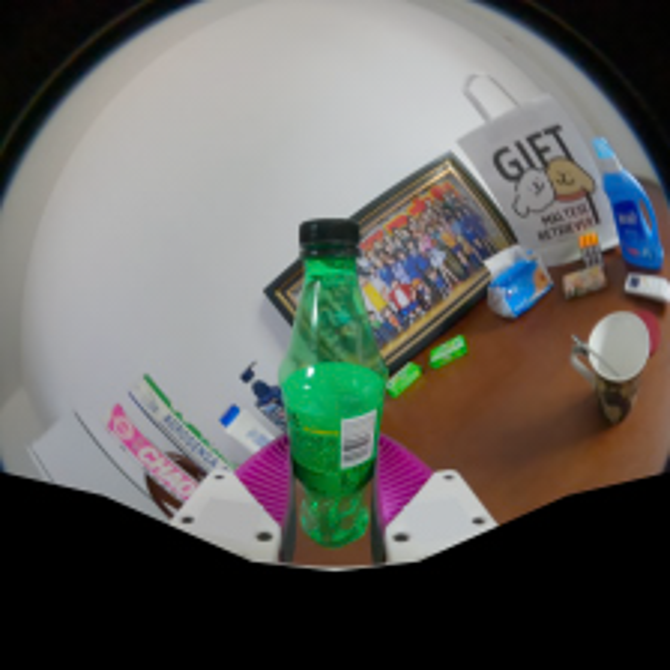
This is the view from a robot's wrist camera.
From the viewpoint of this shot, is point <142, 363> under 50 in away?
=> Yes.
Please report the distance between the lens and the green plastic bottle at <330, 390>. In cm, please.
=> 9.7 cm.
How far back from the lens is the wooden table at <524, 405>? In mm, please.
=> 282 mm.
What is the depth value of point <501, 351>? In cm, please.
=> 40.3 cm.
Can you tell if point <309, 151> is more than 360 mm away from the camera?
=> Yes.
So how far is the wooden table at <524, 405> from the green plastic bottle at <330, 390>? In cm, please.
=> 33.3 cm.
